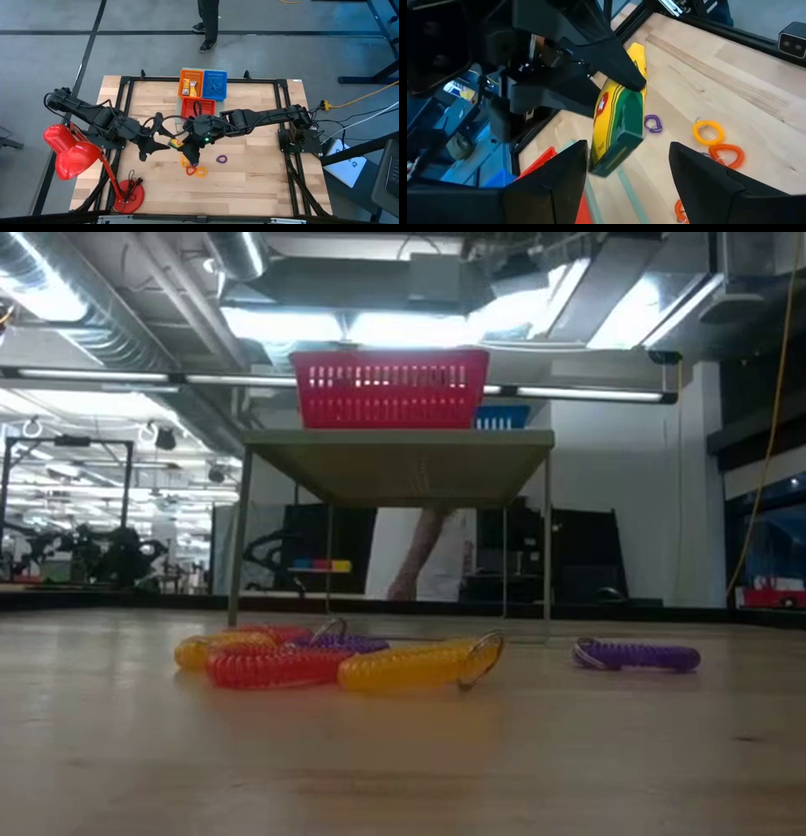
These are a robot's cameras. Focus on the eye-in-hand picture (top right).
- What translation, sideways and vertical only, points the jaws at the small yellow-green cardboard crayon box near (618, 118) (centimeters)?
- 0.5 cm left and 1.7 cm up.
